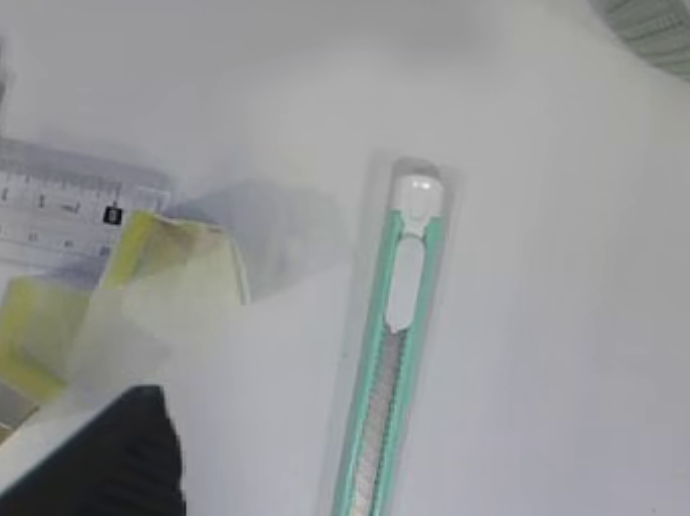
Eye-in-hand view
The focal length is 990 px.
* **depth reading for the spot at (45,355):** 311 millimeters.
* **the spot at (25,90) depth from viewpoint:** 308 millimeters.
* **camera-to-spot at (452,247) distance:** 315 millimeters.
* **sensor-to-spot at (124,245) distance:** 288 millimeters.
